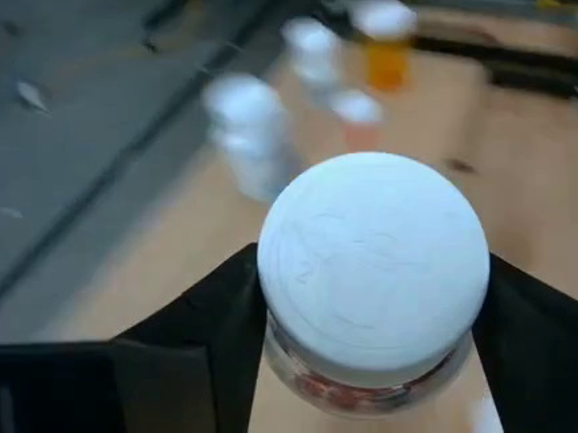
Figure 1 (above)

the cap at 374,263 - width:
4.5 cm
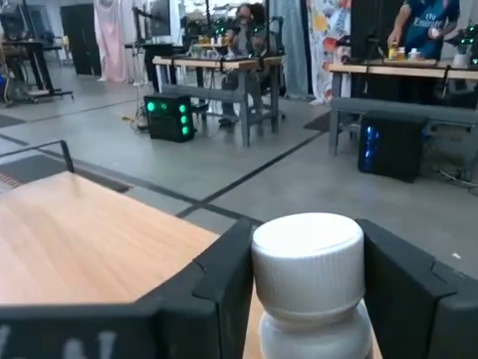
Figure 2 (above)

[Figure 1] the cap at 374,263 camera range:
8.3 cm
